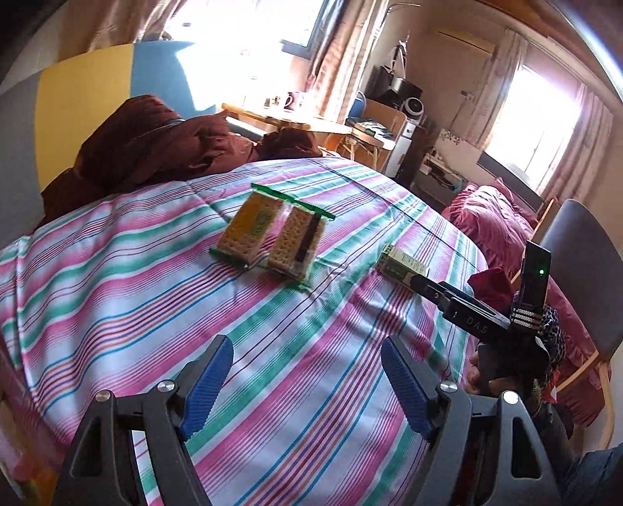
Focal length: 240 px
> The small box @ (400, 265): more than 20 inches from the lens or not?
No
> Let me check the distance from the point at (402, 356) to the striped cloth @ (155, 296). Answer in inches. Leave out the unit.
8.7
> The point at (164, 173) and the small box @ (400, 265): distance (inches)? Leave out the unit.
15.5
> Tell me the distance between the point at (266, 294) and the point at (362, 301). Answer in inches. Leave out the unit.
4.3
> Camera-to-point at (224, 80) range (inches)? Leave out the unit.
31.8
